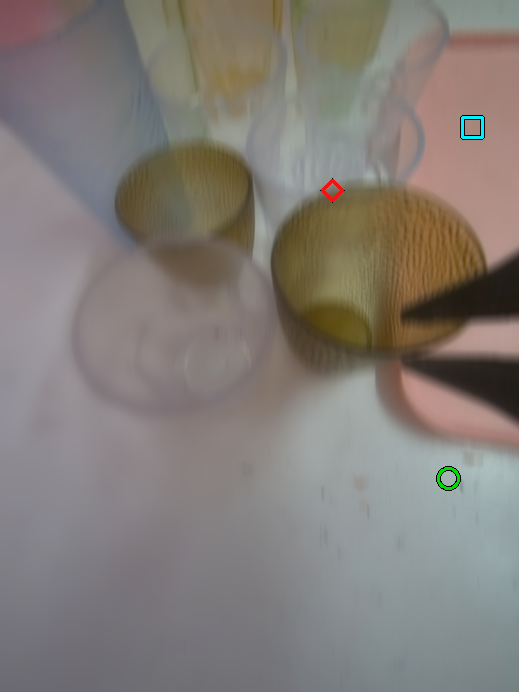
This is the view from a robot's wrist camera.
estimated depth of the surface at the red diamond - 12 cm
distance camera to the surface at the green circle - 18 cm
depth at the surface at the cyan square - 25 cm
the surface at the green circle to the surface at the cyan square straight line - 29 cm
